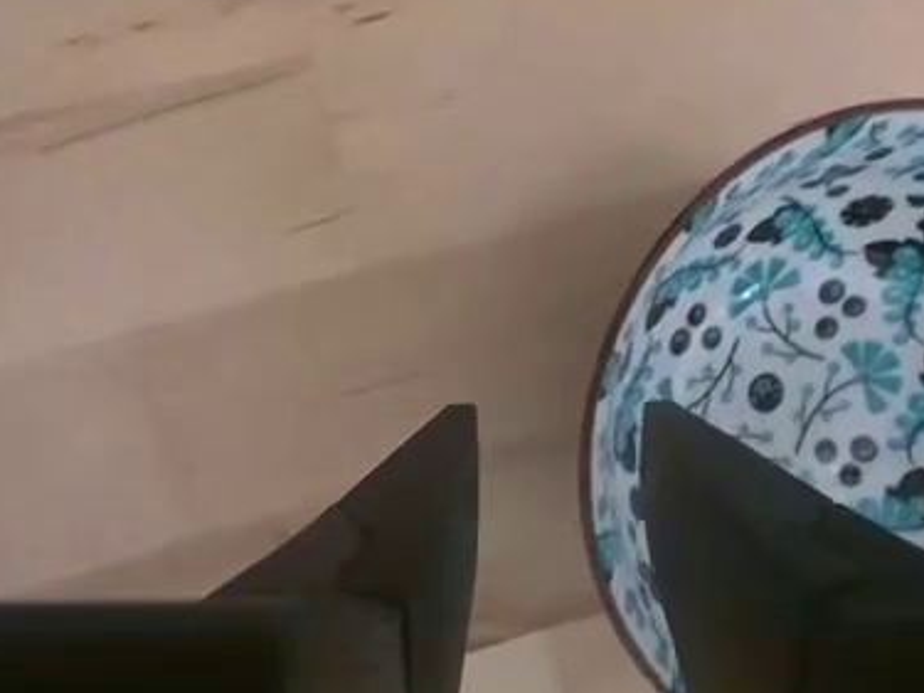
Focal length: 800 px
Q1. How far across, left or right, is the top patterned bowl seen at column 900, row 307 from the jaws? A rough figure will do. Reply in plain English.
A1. 8 cm to the right to line up with the top patterned bowl seen at column 900, row 307.

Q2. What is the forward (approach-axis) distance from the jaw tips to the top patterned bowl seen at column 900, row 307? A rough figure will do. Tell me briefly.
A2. About 7 cm along the axis.

